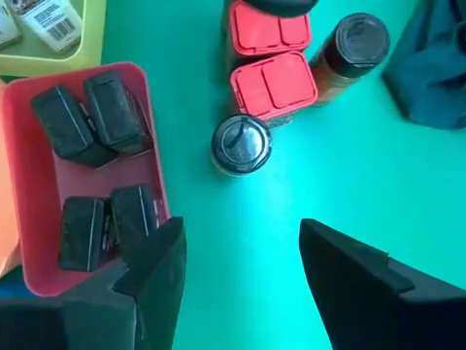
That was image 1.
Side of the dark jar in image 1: right.
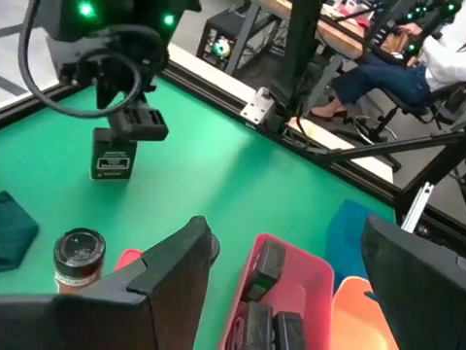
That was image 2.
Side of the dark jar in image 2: left.
